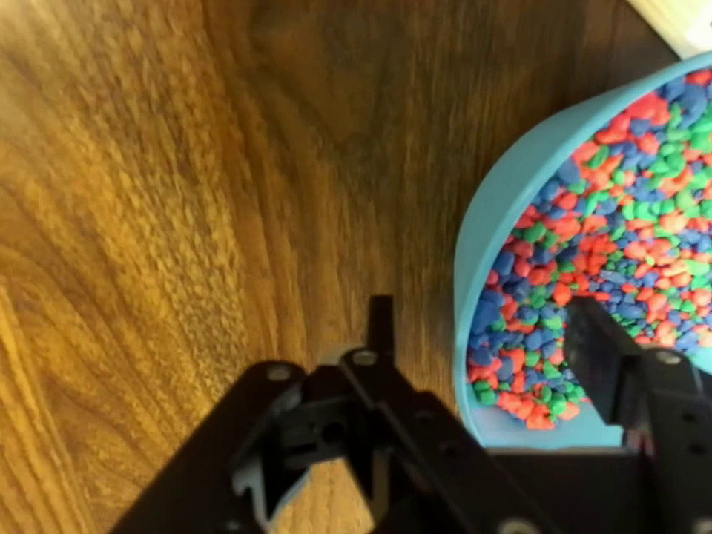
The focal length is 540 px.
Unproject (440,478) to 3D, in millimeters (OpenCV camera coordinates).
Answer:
(12, 31, 78)

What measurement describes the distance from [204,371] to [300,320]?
43mm

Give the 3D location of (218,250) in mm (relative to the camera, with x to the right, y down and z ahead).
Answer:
(-50, -6, 200)

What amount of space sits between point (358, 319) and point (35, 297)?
118mm

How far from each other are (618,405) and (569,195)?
95 mm

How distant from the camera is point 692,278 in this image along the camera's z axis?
0.752ft

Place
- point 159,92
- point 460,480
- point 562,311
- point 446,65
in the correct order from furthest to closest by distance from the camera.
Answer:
point 562,311, point 446,65, point 159,92, point 460,480

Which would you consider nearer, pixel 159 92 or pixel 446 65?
pixel 159 92

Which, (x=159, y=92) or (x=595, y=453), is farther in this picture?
(x=159, y=92)

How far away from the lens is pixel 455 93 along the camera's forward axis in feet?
0.645

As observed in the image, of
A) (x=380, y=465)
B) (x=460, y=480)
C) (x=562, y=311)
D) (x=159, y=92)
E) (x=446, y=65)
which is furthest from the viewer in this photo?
(x=562, y=311)

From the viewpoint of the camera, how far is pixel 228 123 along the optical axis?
180 mm

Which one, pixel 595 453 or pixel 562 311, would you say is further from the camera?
pixel 562 311

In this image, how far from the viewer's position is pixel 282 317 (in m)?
0.221

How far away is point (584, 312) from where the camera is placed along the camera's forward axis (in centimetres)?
15.2

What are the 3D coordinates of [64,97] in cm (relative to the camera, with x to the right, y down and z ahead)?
(-8.5, -5.0, 16.4)

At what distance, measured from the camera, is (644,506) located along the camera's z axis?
0.264 ft

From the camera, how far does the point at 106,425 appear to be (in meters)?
0.222

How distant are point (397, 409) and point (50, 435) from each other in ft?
0.589

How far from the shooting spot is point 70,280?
7.49 inches

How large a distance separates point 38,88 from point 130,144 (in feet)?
0.091

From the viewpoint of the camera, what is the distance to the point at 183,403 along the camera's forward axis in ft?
0.748

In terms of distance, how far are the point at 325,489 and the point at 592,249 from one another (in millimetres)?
176
